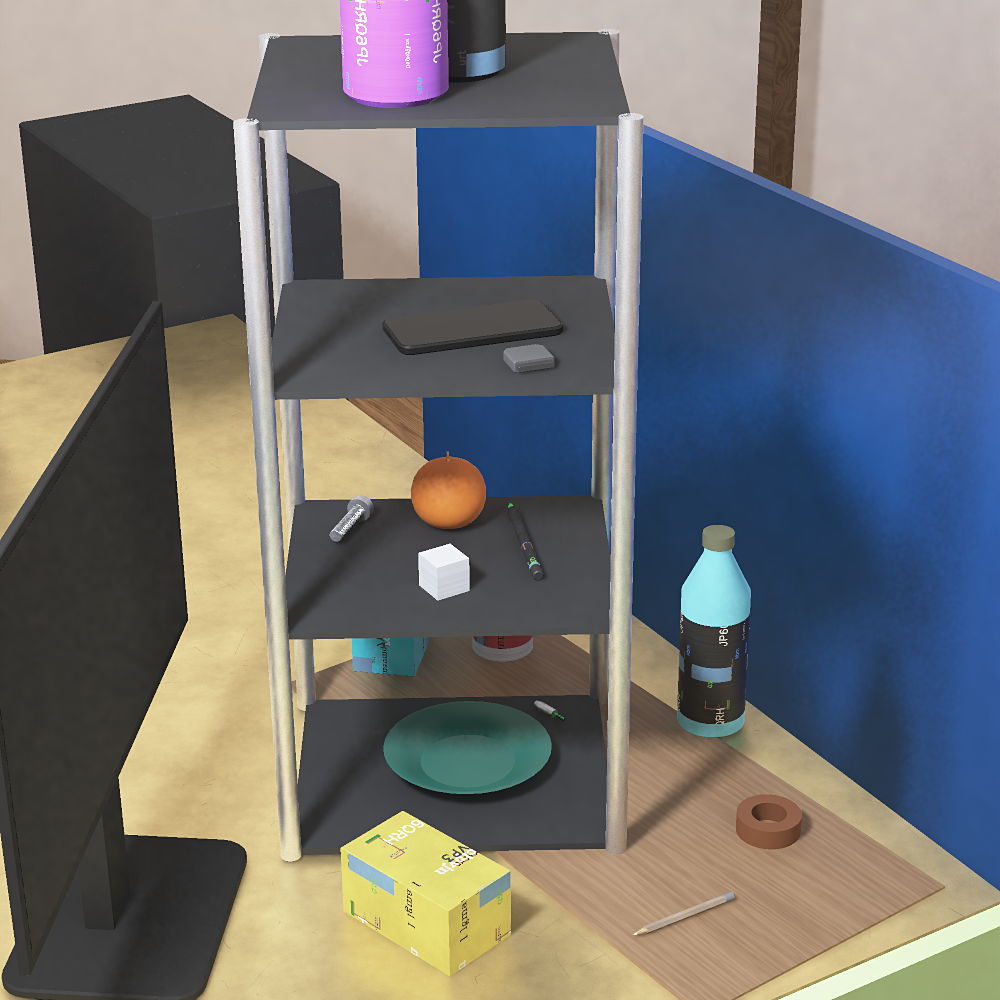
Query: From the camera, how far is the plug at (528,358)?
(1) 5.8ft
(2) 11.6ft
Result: (1)
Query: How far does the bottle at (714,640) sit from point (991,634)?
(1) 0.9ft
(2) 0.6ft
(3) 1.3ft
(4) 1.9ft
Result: (3)
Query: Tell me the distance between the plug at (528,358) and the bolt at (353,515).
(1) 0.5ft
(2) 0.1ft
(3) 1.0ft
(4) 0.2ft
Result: (3)
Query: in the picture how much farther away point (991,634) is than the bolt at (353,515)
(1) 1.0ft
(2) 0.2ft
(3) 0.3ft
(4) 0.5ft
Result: (1)
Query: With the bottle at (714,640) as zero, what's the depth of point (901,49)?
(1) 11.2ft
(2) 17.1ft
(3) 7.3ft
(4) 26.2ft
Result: (3)
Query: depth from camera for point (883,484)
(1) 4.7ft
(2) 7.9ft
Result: (2)
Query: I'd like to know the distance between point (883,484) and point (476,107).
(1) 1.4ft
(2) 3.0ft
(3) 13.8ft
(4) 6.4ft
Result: (2)
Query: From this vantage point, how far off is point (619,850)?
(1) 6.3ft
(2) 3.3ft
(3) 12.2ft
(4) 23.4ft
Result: (1)
